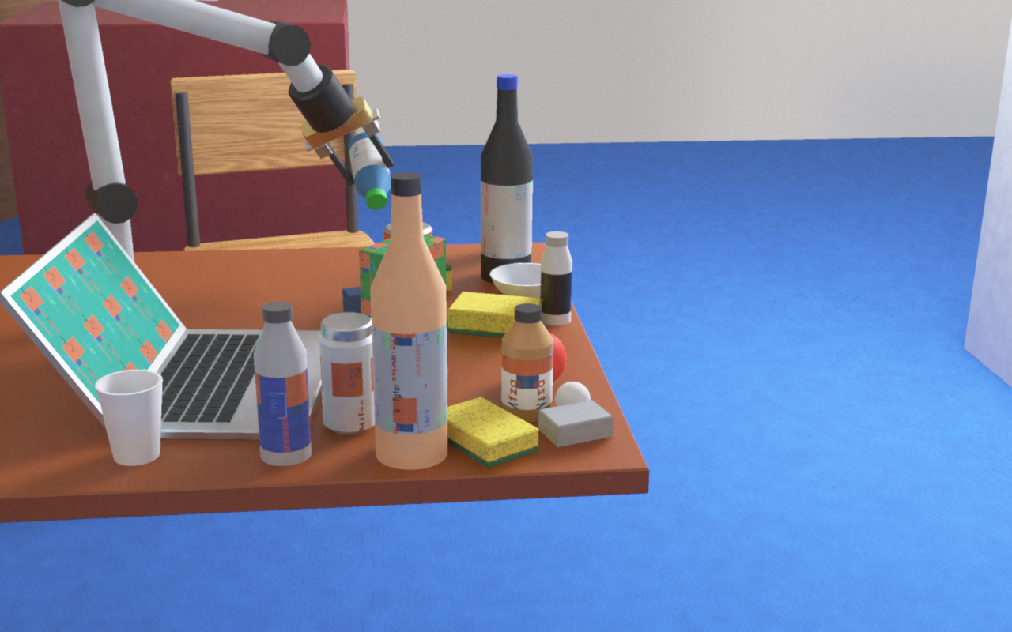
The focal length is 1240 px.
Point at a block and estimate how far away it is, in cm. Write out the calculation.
Location: (575, 423)
Edge pixels: (539, 430), (612, 416)
Size in the image = sqrt((612 - 539)**2 + (430 - 416)**2) = 74 px
Real size ~ 8.0 cm
Distance = focal length * real size / size in the image = 1240 * 8.0 / 74 = 134.1 cm
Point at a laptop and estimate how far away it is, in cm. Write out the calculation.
Location: (137, 329)
Edge pixels: (26, 269), (258, 431)
Size in the image = sqrt((258 - 26)**2 + (431 - 269)**2) = 283 px
Real size ~ 31.1 cm
Distance = focal length * real size / size in the image = 1240 * 31.1 / 283 = 136.3 cm
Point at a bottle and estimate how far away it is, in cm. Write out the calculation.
Location: (526, 364)
Edge pixels: (501, 362), (552, 363)
Size in the image = sqrt((552 - 501)**2 + (363 - 362)**2) = 51 px
Real size ~ 5.6 cm
Distance = focal length * real size / size in the image = 1240 * 5.6 / 51 = 136.2 cm
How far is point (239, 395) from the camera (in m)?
1.42
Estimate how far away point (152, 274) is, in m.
1.87
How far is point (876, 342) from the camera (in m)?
3.62
